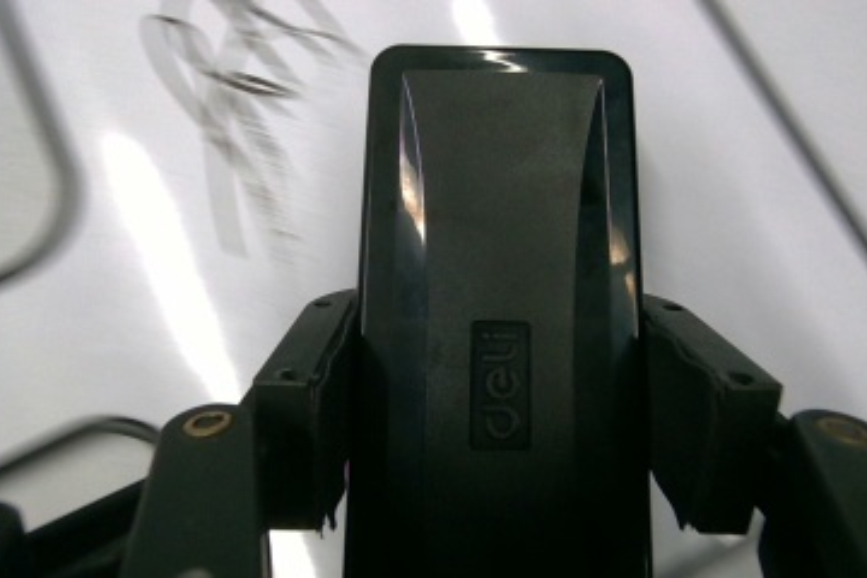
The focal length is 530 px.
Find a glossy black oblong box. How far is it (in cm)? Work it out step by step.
Pixel: (499, 458)
Edge pixels: (362, 310), (637, 310)
Size in the image = 637 − 362 = 275 px
True size ≈ 4.0 cm
Depth = focal length × true size ÷ size in the image = 530 × 4.0 ÷ 275 = 7.7 cm
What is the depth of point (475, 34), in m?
0.129
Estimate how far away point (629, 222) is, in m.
0.079
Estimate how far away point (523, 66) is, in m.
0.082
